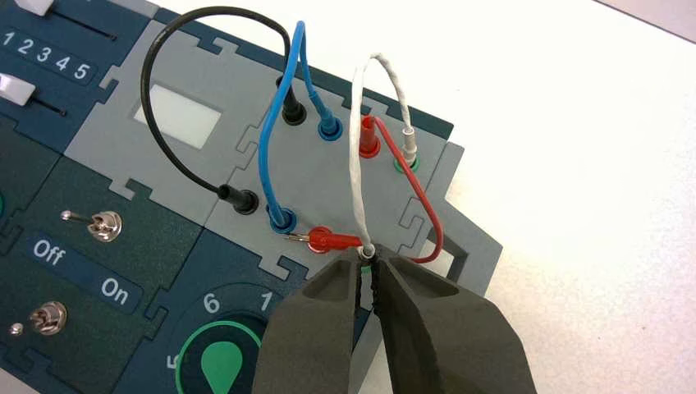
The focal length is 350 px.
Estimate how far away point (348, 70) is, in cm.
29.4
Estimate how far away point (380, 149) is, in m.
0.193
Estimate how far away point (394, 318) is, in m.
0.106
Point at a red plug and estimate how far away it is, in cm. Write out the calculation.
Position in the image: (325, 241)
Edges: (321, 226), (326, 252)
Size in pixels = sqrt((326 - 321)^2 + (252 - 226)^2) = 26 px
Actual size ≈ 1.4 cm
Distance = focal length * actual size / size in pixels = 350 * 1.4 / 26 = 18.8 cm
